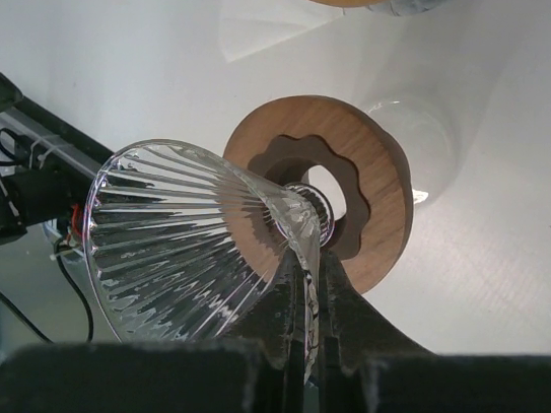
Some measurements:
Does the camera see the spot at pixel [112, 171] at a greater distance than the spot at pixel [7, 376]? yes
Which one's nearer, the spot at pixel [5, 325] or the spot at pixel [176, 98]? the spot at pixel [176, 98]
Estimate the true distance between the spot at pixel [58, 181] and the spot at pixel [112, 171]. Measure in centimetres. 42.8 cm
Report the depth value at the spot at pixel [274, 323]. Measure in centimetres. 8.4 cm
Next: the spot at pixel [472, 412] or the spot at pixel [58, 181], which is closer to the camera? the spot at pixel [472, 412]
Q: distance between the spot at pixel [5, 325] and the spot at pixel [176, 98]? Measure in centimetres. 59.7 cm
Estimate the real-world distance between the spot at pixel [7, 376] and the spot at pixel [274, 323]. Measure in centimetres. 5.5 cm
